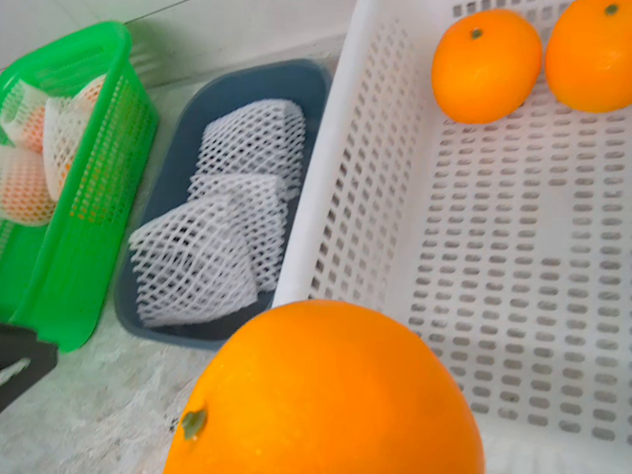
[request] How wide is the round bright orange fruit near [486, 59] where the fingers would close on it?
a. 0.02 m b. 0.04 m c. 0.07 m
[reply] c
[request] Depth-wise, the dark blue plastic tub or the round bright orange fruit near [486, 59]: which comes first?
a. the dark blue plastic tub b. the round bright orange fruit
[reply] b
